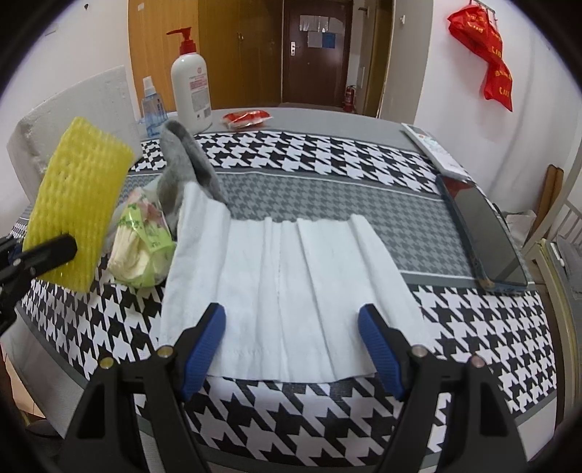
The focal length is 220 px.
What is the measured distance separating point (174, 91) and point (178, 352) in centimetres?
36.5

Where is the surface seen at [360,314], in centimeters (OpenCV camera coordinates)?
(3.7, 3.6, 11.2)

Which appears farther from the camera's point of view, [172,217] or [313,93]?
[313,93]

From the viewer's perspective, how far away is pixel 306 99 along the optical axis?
3092 mm

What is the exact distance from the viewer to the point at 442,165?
0.237 meters

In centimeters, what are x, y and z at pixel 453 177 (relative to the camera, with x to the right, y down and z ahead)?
(22.2, -9.6, 23.4)

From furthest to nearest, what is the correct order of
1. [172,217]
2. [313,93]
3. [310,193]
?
1. [313,93]
2. [310,193]
3. [172,217]

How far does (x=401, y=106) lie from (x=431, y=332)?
1.544 metres

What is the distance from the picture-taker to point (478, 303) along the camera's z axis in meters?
0.125

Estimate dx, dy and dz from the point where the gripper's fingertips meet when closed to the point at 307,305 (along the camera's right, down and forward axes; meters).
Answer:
(0.009, -0.002, 0.000)

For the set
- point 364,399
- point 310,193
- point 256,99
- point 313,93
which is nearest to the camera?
point 364,399

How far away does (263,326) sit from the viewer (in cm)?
12.1

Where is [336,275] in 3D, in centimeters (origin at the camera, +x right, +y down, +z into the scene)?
(3.0, 1.8, 14.3)

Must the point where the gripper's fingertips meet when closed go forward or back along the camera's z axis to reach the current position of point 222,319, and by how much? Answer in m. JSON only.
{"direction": "back", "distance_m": 0.020}

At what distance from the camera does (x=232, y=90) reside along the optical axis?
1454 millimetres

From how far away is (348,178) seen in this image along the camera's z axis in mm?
222

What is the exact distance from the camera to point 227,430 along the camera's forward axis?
0.080 m

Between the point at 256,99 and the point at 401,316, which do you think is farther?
the point at 256,99

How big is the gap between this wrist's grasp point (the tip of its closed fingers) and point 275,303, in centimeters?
1.1

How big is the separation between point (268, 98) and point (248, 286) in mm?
3140

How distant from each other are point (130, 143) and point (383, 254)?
1.158 ft

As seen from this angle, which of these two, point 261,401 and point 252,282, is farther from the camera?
point 252,282

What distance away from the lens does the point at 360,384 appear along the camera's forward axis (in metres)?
0.098

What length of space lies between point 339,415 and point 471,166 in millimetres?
1592

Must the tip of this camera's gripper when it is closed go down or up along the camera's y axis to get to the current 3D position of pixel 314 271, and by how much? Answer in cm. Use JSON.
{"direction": "up", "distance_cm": 2.1}

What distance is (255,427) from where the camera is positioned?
83 millimetres

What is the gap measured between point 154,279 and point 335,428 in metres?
0.134
